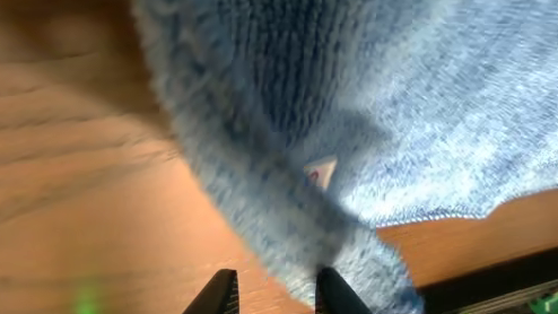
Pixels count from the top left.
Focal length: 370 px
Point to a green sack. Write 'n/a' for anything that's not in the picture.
n/a
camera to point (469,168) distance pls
13.4 cm
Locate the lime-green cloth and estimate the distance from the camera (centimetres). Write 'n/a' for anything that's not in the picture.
n/a
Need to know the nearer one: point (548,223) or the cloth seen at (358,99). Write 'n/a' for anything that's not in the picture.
the cloth seen at (358,99)
